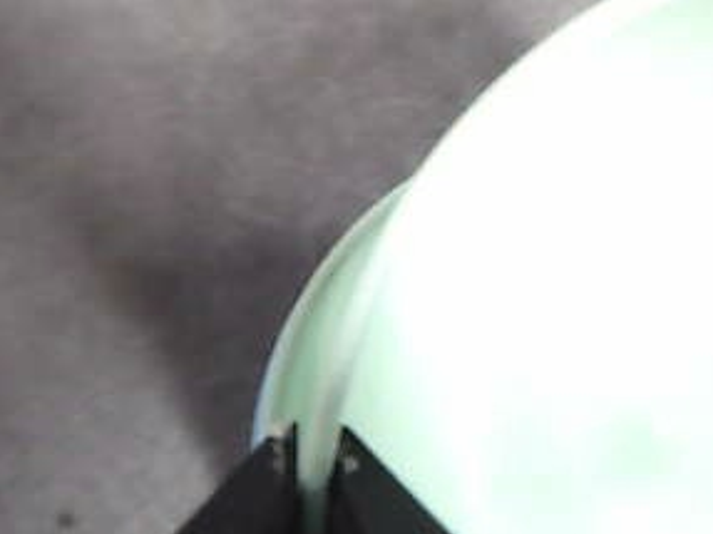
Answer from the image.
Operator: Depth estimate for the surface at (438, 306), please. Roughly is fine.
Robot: 163 mm
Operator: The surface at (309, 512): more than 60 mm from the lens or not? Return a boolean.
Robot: true
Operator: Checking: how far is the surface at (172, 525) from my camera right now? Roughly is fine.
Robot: 273 mm
